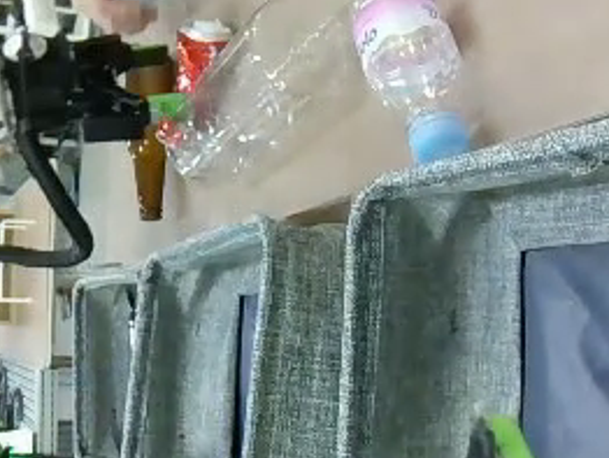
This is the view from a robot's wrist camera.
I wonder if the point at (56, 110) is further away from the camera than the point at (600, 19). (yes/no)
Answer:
yes
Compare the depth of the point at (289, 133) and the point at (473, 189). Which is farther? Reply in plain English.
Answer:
Out of the point at (289, 133) and the point at (473, 189), the one further from the camera is the point at (289, 133).
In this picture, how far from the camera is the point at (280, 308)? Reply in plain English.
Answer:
From the lens, the point at (280, 308) is about 46.8 centimeters away.
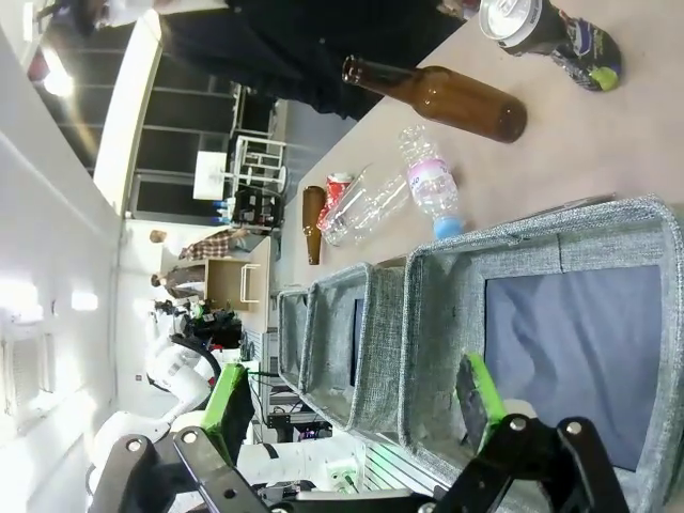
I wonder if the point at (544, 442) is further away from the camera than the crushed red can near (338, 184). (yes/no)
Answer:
no
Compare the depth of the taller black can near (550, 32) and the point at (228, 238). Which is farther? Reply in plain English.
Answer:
Out of the taller black can near (550, 32) and the point at (228, 238), the one further from the camera is the point at (228, 238).
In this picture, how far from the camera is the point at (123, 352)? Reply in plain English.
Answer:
From the lens, the point at (123, 352) is about 472.9 centimeters away.
